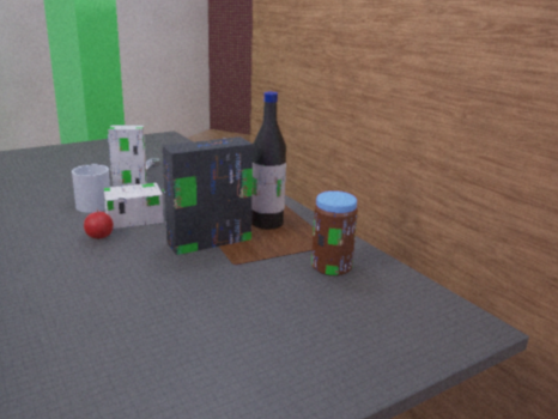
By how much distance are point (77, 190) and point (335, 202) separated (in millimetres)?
642

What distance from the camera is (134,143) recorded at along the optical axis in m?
1.289

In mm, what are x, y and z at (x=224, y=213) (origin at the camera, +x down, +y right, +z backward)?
(8, -113, -1040)

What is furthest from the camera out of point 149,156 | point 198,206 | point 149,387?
point 149,156

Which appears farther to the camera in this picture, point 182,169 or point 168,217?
point 168,217

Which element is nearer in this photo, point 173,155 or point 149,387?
point 149,387

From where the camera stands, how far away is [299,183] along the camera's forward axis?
6.311 feet

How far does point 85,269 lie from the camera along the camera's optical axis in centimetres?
95.5

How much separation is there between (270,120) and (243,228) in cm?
23.6

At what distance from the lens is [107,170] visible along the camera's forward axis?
1.206 m

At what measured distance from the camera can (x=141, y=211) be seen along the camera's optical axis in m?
1.135

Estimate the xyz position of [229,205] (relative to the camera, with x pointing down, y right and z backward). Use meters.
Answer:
(-0.009, -0.103, -1.038)

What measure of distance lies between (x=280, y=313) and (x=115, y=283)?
310 millimetres

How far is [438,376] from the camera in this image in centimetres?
73.3

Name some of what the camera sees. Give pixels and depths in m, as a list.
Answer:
- box (134,205): 1.123 m
- jar (334,232): 0.933 m
- mug (90,187): 1.179 m

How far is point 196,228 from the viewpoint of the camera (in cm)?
102.0

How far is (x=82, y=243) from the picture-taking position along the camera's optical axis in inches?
41.48

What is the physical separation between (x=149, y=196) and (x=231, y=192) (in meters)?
0.220
